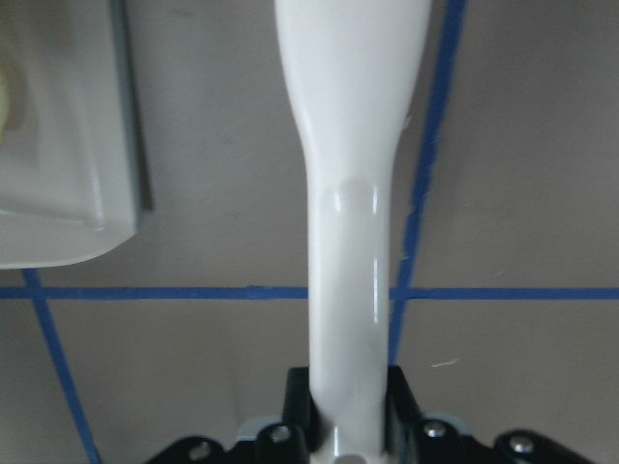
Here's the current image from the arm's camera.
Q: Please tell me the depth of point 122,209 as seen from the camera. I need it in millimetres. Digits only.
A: 261
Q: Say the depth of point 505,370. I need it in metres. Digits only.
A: 0.341
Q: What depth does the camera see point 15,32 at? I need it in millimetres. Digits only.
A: 212
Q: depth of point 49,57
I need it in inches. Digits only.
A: 8.6
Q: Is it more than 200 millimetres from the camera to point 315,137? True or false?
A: false
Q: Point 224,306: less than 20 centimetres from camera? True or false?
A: false
